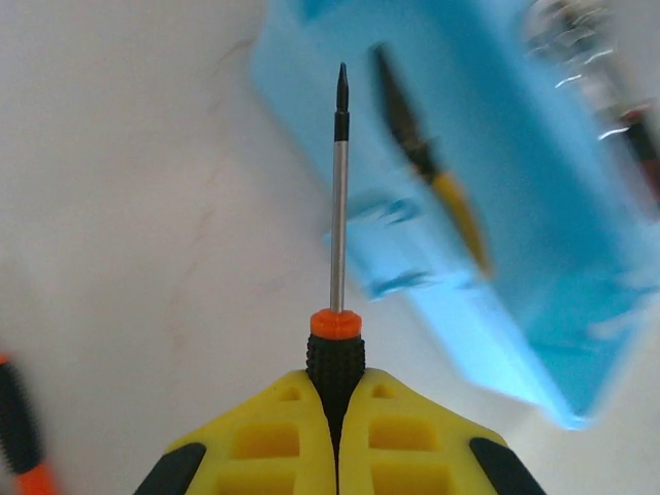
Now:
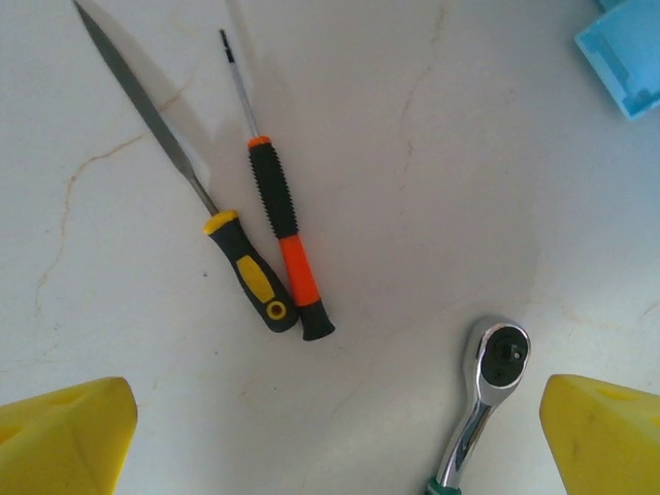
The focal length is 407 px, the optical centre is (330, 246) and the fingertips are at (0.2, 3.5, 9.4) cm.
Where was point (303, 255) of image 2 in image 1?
[51, 486]
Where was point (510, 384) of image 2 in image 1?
out of view
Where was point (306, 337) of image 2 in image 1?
out of view
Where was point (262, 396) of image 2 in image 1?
out of view
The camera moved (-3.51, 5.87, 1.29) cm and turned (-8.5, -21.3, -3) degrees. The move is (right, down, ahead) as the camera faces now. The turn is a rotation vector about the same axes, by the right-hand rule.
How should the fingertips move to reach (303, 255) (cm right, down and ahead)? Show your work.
Same point in image 1: (51, 486)
Lens distortion: small
Corrected for the turn = (51, 486) rotated by (8.5, 21.3, 3) degrees = (237, 374)
Shift in y = 374 − 255 = 119 px
Pixels from centre = 374 − 246 = 128 px
Depth = (focal length × move down − pixels from centre × move ahead) ÷ shift = (407 × 5.87 − 128 × 1.29) ÷ 119 = (2389.09 − 165.12) ÷ 119 = 2223.97 ÷ 119 = 18.7 cm
Right of the camera = (x − centre x) × depth ÷ focal length = (303 − 330) × 18.7 ÷ 407 = -1.2 cm
Down from the camera = (y − centre y) × depth ÷ focal length = (255 − 246) × 18.7 ÷ 407 = 0.4 cm
From the fingertips = (right, down, depth) − fingertips = (-1.2, 0.4, 18.7) − (0.2, 3.5, 9.4) = (-1.4, -3.1, 9.3) cm
If I closed now, would that point be between the fingertips? no
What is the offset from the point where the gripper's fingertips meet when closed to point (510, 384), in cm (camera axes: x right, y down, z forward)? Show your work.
Same point in image 1: out of view, so can't triangulate
Depth by eye ≈ 19.0 cm
Right of the camera = (x − centre x) × depth ÷ focal length = (510 − 330) × 19.0 ÷ 407 = 8.4 cm
Down from the camera = (y − centre y) × depth ÷ focal length = (384 − 246) × 19.0 ÷ 407 = 6.4 cm
From the fingertips = (right, down, depth) − fingertips = (8.4, 6.4, 19.0) − (0.2, 3.5, 9.4) = (8.2, 2.9, 9.6) cm
If I closed now, would that point be between the fingertips? no
